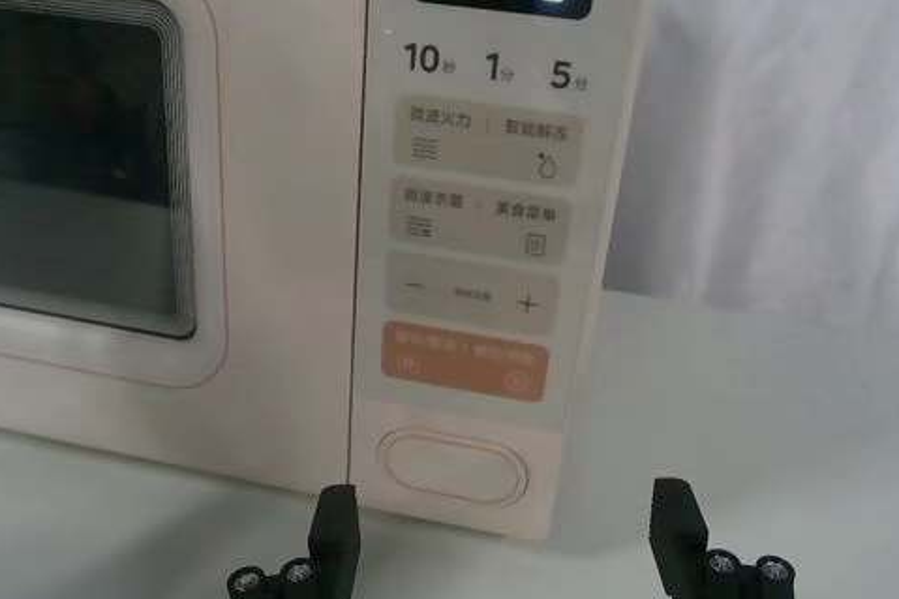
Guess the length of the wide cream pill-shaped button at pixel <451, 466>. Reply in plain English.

About 57 millimetres.

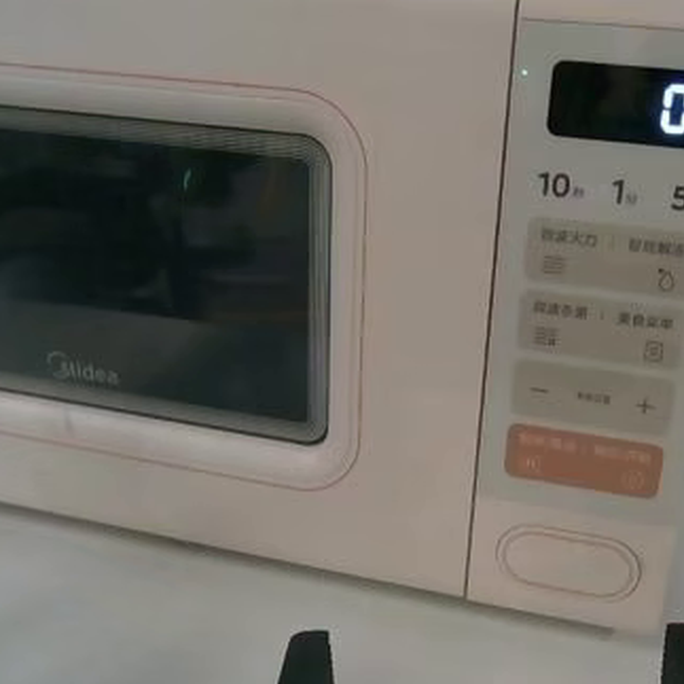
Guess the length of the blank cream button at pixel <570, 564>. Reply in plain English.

About 59 millimetres.

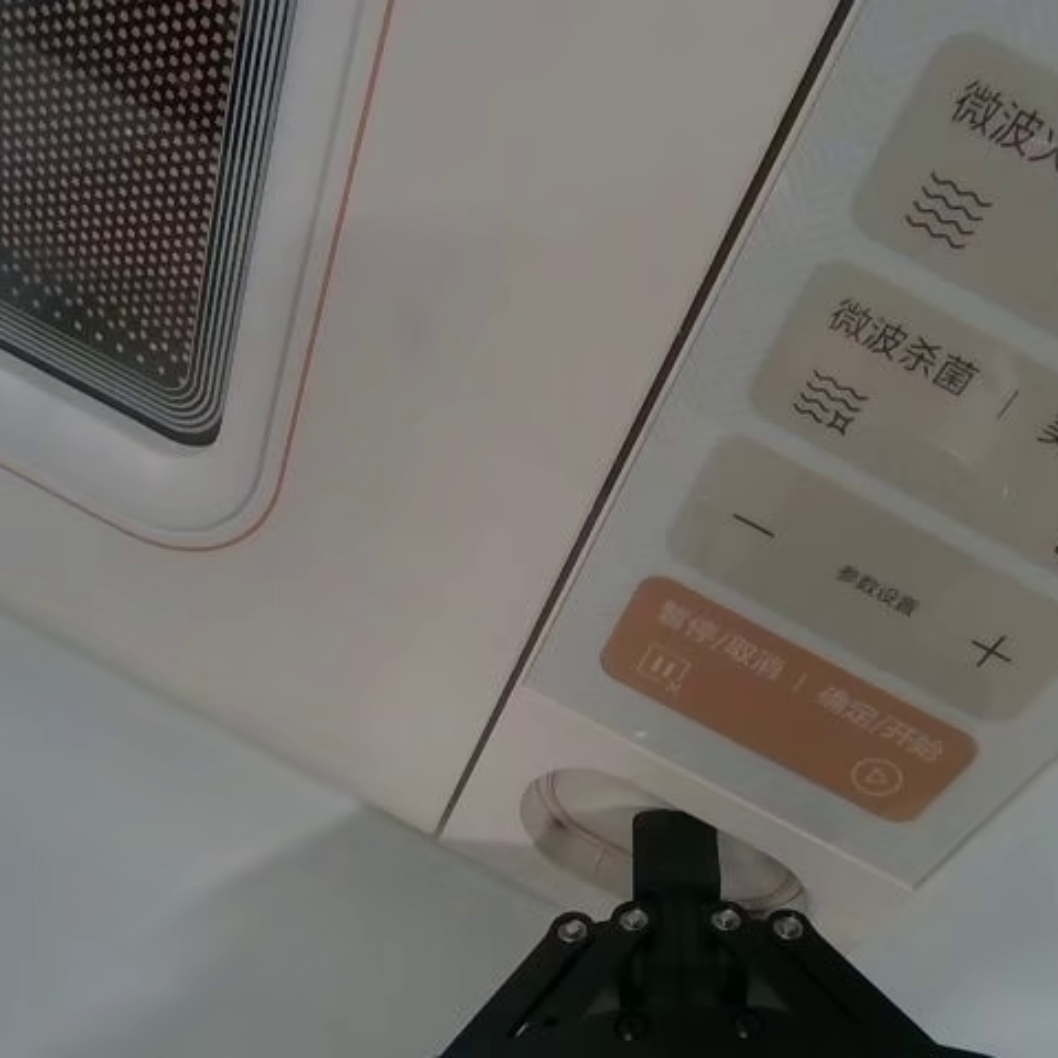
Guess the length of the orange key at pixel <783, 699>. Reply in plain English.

About 59 millimetres.

